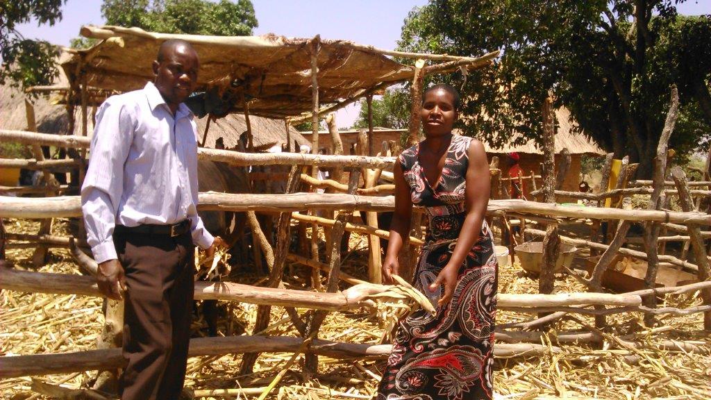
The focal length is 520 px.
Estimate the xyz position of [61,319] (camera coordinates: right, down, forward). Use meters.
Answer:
(-2.58, 1.04, 4.52)

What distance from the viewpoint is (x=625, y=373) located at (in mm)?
3863

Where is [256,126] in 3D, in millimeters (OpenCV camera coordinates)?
(-2570, -1903, 13406)

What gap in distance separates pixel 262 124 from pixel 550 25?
756 cm

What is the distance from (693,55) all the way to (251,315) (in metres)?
10.1

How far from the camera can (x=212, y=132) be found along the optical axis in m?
11.9

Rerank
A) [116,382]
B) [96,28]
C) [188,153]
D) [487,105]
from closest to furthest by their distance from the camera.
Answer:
[188,153] → [116,382] → [96,28] → [487,105]

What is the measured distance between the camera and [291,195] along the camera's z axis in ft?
10.7

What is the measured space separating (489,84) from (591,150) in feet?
35.9

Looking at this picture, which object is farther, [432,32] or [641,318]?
[432,32]

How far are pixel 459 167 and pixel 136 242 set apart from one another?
4.82ft

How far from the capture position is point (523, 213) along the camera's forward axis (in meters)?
3.88

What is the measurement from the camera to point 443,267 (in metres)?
2.55

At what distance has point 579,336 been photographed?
409 centimetres

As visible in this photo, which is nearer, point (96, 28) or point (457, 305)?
point (457, 305)

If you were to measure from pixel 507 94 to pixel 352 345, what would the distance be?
8.71 metres

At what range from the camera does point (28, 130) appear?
7.35 metres

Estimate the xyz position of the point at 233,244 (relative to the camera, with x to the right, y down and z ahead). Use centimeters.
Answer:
(-129, 47, 546)

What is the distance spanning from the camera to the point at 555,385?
3566mm

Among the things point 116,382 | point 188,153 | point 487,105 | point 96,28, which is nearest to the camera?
point 188,153

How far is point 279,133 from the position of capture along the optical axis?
1470cm

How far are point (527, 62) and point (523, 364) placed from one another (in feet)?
26.9

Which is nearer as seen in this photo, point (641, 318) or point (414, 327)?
point (414, 327)
